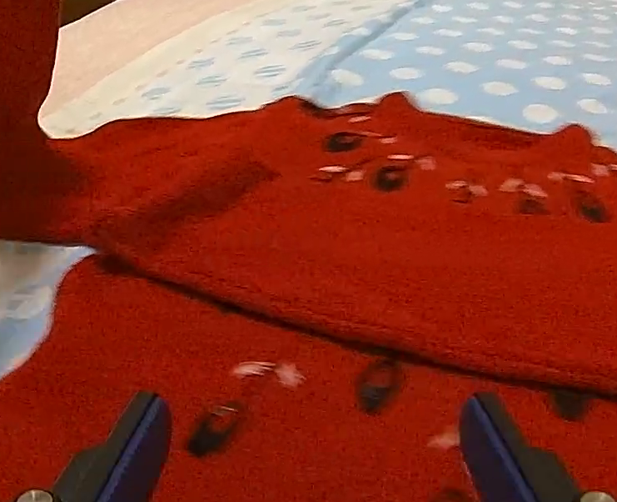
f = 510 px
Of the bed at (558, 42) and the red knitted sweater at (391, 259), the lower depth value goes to the red knitted sweater.
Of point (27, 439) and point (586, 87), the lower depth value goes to point (27, 439).
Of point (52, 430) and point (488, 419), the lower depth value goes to point (488, 419).
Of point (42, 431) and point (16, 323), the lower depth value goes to point (42, 431).
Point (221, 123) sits 404 mm from the camera.
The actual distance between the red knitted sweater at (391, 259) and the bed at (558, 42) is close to 462 mm.
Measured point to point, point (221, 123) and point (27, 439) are 285 mm apart.
